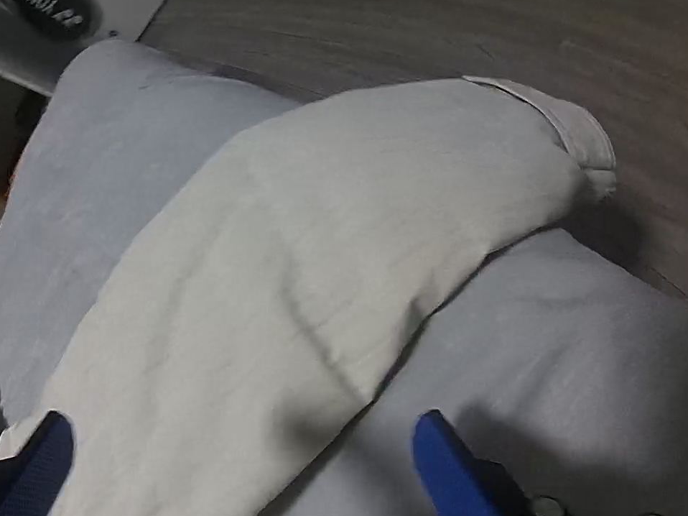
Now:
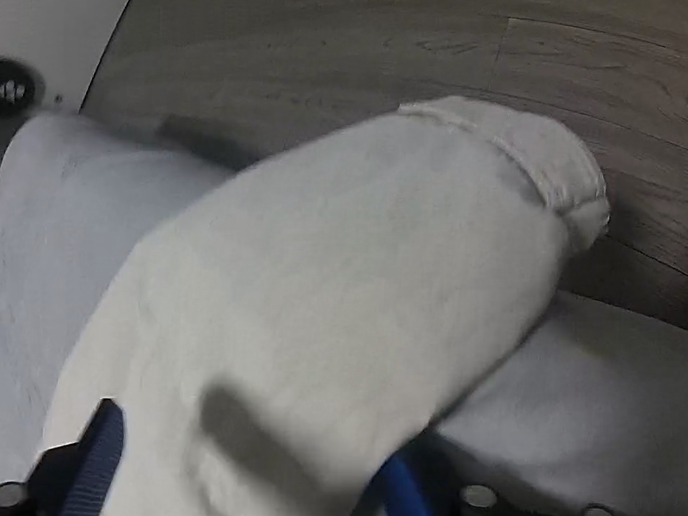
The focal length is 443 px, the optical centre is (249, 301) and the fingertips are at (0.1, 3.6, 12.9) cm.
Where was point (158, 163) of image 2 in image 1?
[237, 88]
